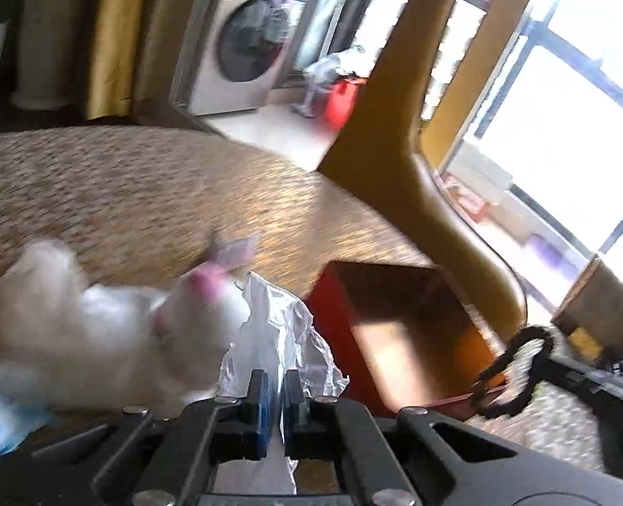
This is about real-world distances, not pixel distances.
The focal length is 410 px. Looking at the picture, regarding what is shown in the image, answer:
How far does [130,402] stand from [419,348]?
12.96 inches

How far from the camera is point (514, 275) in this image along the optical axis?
0.820 meters

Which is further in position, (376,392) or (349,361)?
(349,361)

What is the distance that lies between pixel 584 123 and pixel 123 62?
92.56 inches

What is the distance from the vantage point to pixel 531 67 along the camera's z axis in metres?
1.930

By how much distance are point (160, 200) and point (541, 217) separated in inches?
92.54

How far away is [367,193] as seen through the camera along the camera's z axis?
0.892 m

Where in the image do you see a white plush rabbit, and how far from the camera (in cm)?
(87, 328), 25.4 cm

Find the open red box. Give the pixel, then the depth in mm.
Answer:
[393, 323], 479 mm

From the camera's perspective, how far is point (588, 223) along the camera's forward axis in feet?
6.806

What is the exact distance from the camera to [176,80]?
4.809 feet

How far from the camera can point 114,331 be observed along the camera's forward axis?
0.878 feet

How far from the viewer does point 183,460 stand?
6.3cm

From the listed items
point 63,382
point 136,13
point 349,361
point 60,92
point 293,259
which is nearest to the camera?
point 63,382

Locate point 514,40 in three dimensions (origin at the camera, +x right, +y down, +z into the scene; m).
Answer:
(0.512, -0.530, 0.826)

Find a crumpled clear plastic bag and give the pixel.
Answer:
(278, 333)

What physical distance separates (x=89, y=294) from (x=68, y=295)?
69 mm

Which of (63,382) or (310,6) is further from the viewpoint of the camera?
(310,6)

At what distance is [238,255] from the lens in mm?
424

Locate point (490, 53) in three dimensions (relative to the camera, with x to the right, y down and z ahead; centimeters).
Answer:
(44.5, -48.9, 84.6)
